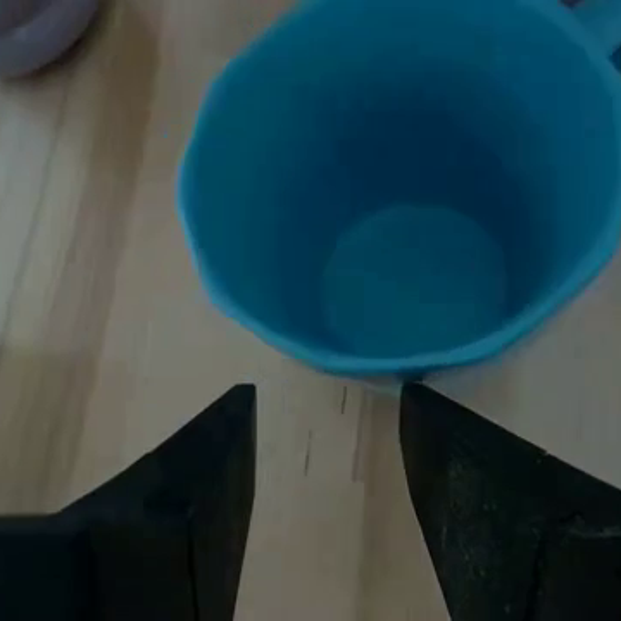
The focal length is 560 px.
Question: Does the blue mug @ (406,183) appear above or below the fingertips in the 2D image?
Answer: above

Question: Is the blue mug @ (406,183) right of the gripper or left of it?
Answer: right

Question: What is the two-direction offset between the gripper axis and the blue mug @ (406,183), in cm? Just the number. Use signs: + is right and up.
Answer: [2.9, 3.4]

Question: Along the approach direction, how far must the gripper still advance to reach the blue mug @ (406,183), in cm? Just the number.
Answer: 9.0

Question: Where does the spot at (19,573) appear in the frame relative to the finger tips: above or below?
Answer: below

